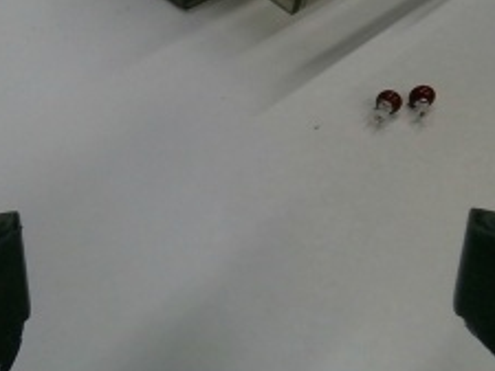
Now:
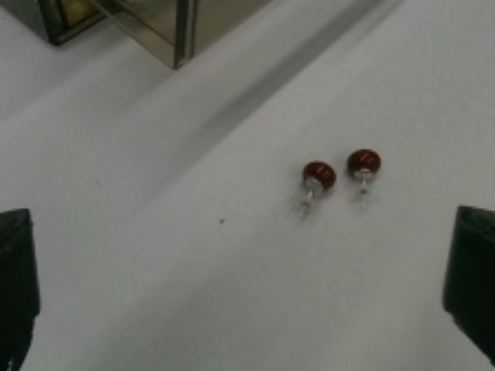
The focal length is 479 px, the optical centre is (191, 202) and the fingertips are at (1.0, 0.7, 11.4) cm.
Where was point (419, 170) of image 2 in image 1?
[462, 107]
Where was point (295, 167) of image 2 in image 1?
[370, 97]
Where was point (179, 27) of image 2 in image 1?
out of view
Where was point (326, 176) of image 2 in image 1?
[395, 101]
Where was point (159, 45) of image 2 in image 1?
out of view
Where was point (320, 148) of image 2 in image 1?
[387, 87]
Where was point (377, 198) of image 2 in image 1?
[430, 123]
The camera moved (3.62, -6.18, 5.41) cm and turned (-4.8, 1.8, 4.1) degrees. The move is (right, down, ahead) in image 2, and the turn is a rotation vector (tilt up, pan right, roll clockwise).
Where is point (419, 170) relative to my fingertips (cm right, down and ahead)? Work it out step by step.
Same point in image 1: (462, 107)
Lens distortion: small
With the camera's turn undone = (462, 107) rotated by (4.8, -1.8, -4.1) degrees = (439, 48)
Disparity in y = 48 - 170 = -122 px
Pixels from centre = 48 - 202 = -154 px
Depth = (focal length * move down - pixels from centre * move ahead) / disparity = (479 * (-6.18) - (-154) * 5.41) / (-122) = (-2960.22 - (-833.14)) / (-122) = -2127.08 / (-122) = 17.4 cm
Right of the camera = (x - centre x) * depth / focal length = (419 - 191) * 17.4 / 479 = 8.3 cm
Down from the camera = (y - centre y) * depth / focal length = (170 - 202) * 17.4 / 479 = -1.2 cm
From the fingertips = (right, down, depth) - fingertips = (8.3, -1.2, 17.4) - (1.0, 0.7, 11.4) = (7.3, -1.9, 6.0) cm
Between the fingers? no
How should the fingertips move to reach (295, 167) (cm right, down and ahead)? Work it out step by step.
Same point in image 1: (370, 97)
Lens distortion: small
With the camera's turn undone = (370, 97) rotated by (4.8, -1.8, -4.1) degrees = (348, 43)
Disparity in y = 43 - 167 = -124 px
Pixels from centre = 43 - 202 = -159 px
Depth = (focal length * move down - pixels from centre * move ahead) / disparity = (479 * (-6.18) - (-159) * 5.41) / (-124) = (-2960.22 - (-860.19)) / (-124) = -2100.03 / (-124) = 16.9 cm
Right of the camera = (x - centre x) * depth / focal length = (295 - 191) * 16.9 / 479 = 3.7 cm
Down from the camera = (y - centre y) * depth / focal length = (167 - 202) * 16.9 / 479 = -1.2 cm
From the fingertips = (right, down, depth) - fingertips = (3.7, -1.2, 16.9) - (1.0, 0.7, 11.4) = (2.7, -1.9, 5.5) cm
Between the fingers? no
